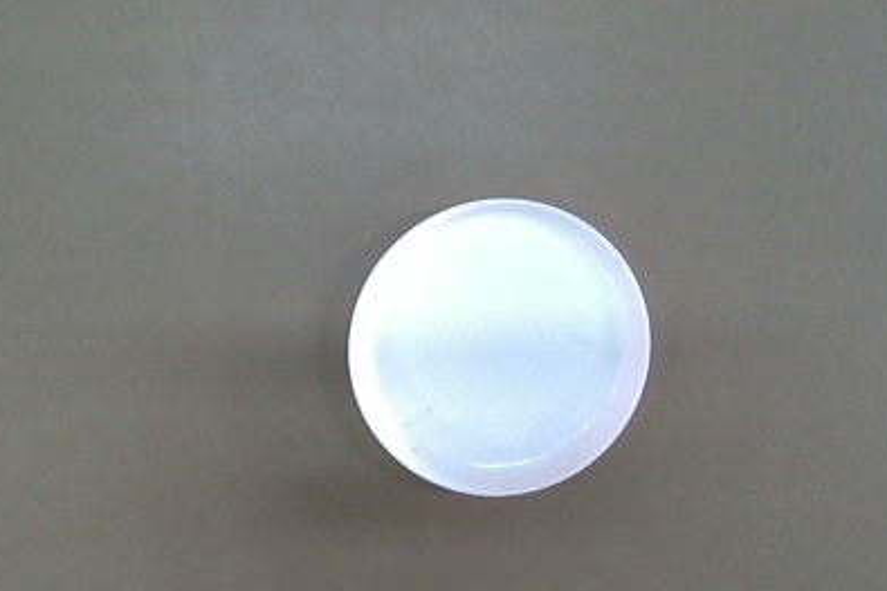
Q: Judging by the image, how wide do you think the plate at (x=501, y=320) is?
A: Around 18.5 centimetres across.
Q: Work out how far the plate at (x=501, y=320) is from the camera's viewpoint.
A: I'd say 54.0 centimetres.
